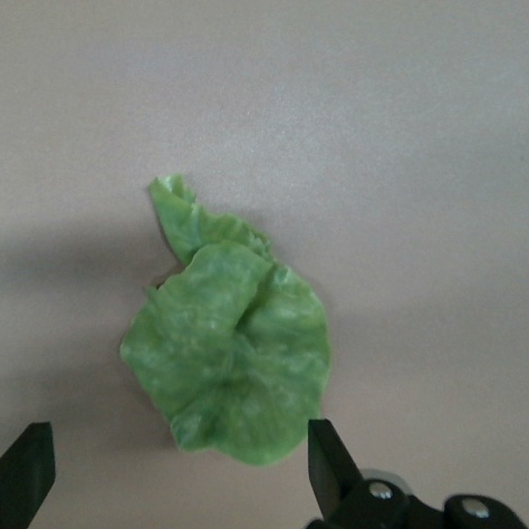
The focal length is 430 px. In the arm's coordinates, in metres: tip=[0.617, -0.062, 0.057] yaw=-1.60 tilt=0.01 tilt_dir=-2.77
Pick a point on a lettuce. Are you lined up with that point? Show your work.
Lettuce: at (230, 356)
Where the gripper would land: (186, 384)
Offset right in the picture ≈ 0.022 m
Offset up in the picture ≈ 0.013 m
Picture right, in the arm's axes = (cos(yaw), sin(yaw)) = (cos(-1.60), sin(-1.60)) = (-0.029, -1.000)
Picture up, in the arm's axes = (-sin(yaw), cos(yaw)) = (1.000, -0.029)
Move = offset right * picture right + offset up * picture up = 0.022 * (-0.029, -1.000) + 0.013 * (1.000, -0.029) = (0.012, -0.022) m
New position = tip + move = (0.617, -0.062) + (0.012, -0.022) = (0.629, -0.084) m
Distance to move = sqrt(0.012^2 + (-0.022)^2) = 0.025 m
Lined up (within 0.02 m)? 0.025 >= 0.02, so no
